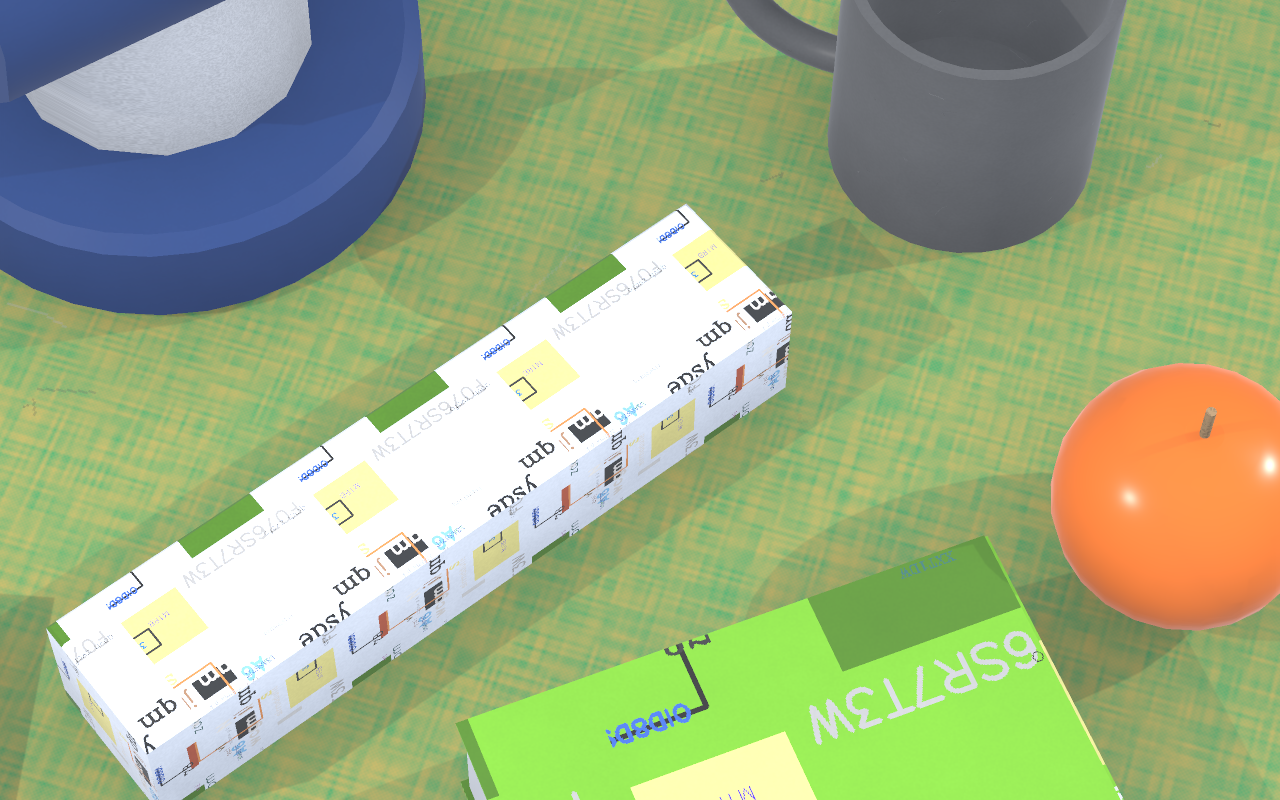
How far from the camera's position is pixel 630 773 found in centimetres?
76.5

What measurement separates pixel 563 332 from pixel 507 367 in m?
0.017

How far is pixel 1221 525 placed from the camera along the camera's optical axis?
30.56 inches

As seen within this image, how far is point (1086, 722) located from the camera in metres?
0.809

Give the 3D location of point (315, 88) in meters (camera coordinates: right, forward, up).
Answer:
(-0.083, 0.860, 0.080)

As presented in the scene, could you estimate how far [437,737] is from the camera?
0.805m

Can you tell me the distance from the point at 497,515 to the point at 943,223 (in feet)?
0.498

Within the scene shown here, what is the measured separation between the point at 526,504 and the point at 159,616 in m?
0.091

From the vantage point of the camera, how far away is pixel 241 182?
845mm

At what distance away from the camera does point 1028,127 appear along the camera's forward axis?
2.733 feet

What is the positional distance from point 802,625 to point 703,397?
0.071 metres

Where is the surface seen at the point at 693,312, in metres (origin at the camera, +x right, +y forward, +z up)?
(0.013, 0.824, 0.021)

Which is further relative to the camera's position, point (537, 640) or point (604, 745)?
point (537, 640)

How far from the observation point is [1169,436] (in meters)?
0.782

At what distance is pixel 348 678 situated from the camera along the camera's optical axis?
80.5cm

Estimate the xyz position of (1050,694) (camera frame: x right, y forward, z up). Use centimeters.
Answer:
(9.5, 77.6, -6.8)

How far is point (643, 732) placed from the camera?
77.0 cm

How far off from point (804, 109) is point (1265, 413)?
0.172m

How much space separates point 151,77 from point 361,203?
0.070 m
